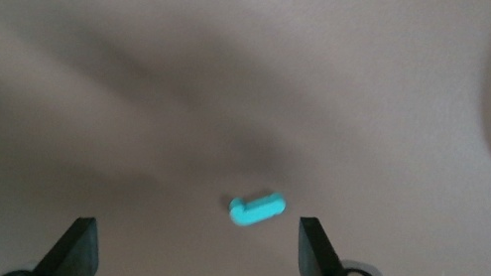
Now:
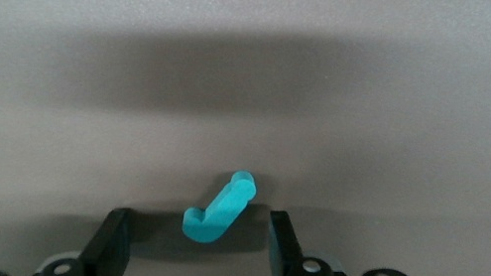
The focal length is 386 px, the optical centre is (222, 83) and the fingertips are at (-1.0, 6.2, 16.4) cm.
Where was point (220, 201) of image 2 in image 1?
[259, 206]
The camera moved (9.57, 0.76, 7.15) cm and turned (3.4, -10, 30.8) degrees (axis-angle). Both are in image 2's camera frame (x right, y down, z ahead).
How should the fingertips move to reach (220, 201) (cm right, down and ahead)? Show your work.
Same point in image 1: (259, 206)
Lens distortion: small
Without the rotation = (259, 206) rotated by (-3.4, 10, -30.8) degrees = (396, 180)
Shift in x = 396 − 220 = 176 px
Pixels from centre = 396 − 222 = 174 px
Depth = (focal length × move right − pixels from centre × move ahead) ÷ shift = (386 × 9.57 − 174 × 7.15) ÷ 176 = (3694.02 − 1244.1) ÷ 176 = 2449.92 ÷ 176 = 13.9 cm
Right of the camera = (x − centre x) × depth ÷ focal length = (220 − 222) × 13.9 ÷ 386 = -0.1 cm
Down from the camera = (y − centre y) × depth ÷ focal length = (201 − 83) × 13.9 ÷ 386 = 4.2 cm
Offset = (right, down, depth) − fingertips = (-0.1, 4.2, 13.9) − (-1.0, 6.2, 16.4) = (0.9, -2.0, -2.5) cm
Would the fingertips close on that exact spot? no
